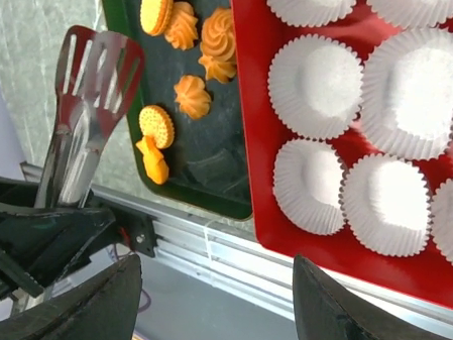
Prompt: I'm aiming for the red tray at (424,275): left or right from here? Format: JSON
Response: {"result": "right"}

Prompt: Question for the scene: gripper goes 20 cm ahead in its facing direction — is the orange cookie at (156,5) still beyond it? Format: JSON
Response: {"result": true}

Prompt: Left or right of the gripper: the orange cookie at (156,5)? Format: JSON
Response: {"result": "left"}

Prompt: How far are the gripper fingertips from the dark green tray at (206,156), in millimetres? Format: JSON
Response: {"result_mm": 286}

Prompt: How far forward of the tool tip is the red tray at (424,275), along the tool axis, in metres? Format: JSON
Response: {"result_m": 0.07}

